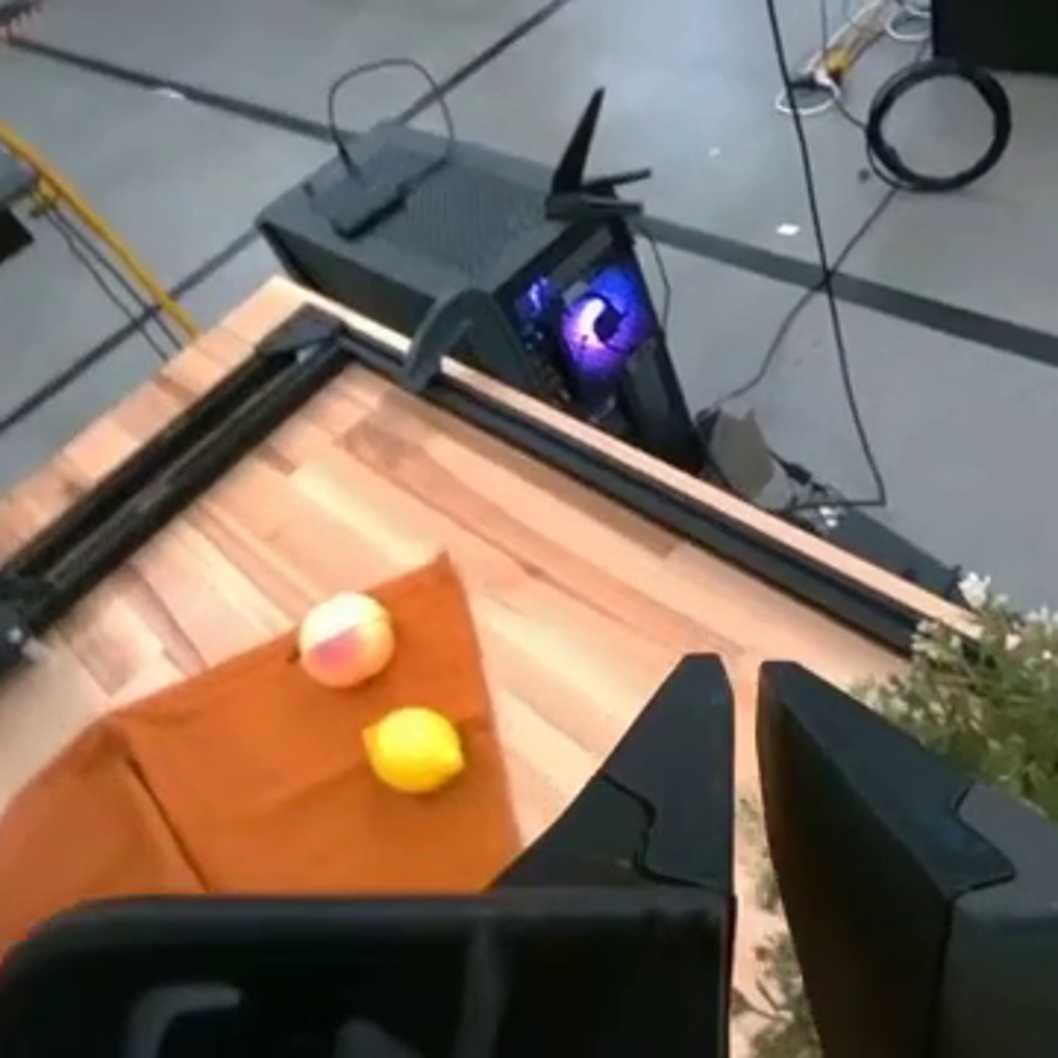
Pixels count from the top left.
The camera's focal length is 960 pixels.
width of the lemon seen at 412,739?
4.6cm
